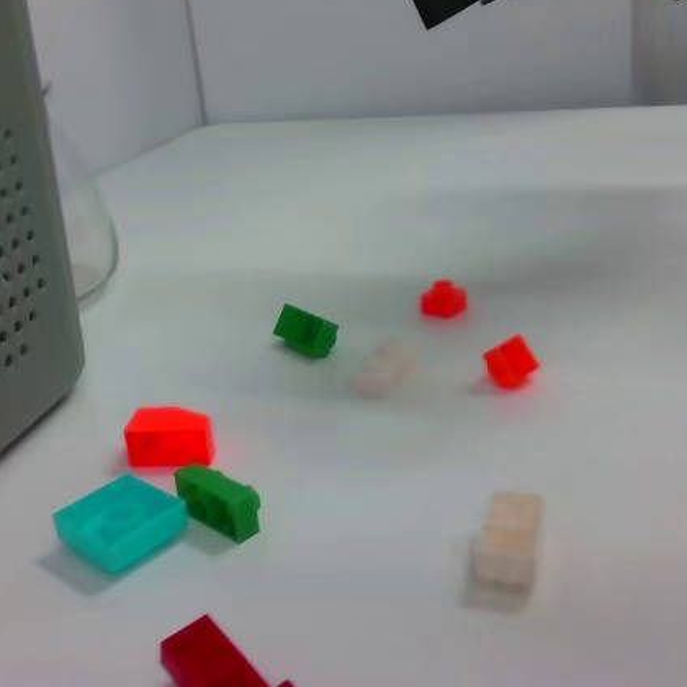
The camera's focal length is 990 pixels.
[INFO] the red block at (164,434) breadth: 0.9 in
